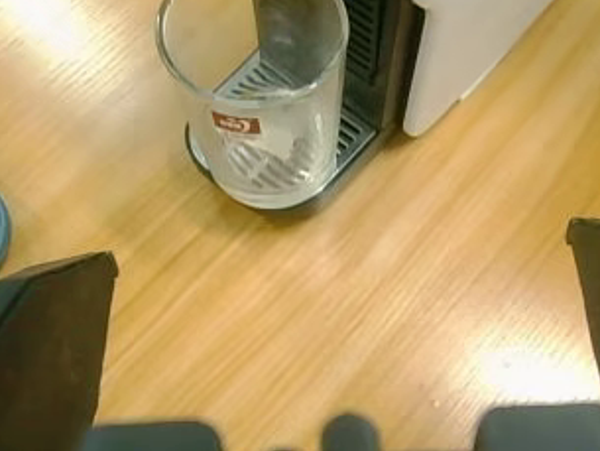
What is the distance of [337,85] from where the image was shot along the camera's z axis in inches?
9.53

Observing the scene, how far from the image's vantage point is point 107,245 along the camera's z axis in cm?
31.2

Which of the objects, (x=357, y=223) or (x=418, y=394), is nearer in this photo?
(x=418, y=394)

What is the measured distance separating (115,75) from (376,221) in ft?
0.579

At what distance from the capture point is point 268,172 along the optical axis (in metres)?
0.263

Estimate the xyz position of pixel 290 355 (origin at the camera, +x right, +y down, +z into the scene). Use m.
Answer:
(-0.005, 0.064, 0.283)

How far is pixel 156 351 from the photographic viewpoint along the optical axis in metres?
0.285

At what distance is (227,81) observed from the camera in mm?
316

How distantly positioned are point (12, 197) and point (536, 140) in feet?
0.955

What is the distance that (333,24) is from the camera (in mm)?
244

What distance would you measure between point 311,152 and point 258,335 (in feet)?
0.307

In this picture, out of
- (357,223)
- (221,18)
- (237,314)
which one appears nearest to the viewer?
(221,18)

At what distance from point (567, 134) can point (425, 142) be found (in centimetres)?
8.3

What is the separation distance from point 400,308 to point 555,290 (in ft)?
0.271

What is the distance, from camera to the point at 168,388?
0.908ft

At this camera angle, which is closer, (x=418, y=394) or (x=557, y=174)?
(x=418, y=394)

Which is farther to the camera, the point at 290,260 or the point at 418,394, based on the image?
the point at 290,260

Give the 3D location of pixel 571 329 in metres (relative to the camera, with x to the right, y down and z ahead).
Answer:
(0.138, 0.052, 0.285)

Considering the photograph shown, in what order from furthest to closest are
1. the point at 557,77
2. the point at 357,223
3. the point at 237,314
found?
1. the point at 557,77
2. the point at 357,223
3. the point at 237,314

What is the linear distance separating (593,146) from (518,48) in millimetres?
79

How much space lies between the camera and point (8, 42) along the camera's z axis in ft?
1.221

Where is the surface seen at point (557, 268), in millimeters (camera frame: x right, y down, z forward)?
(136, 22, 301)

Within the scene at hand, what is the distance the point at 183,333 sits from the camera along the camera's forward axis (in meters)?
0.289
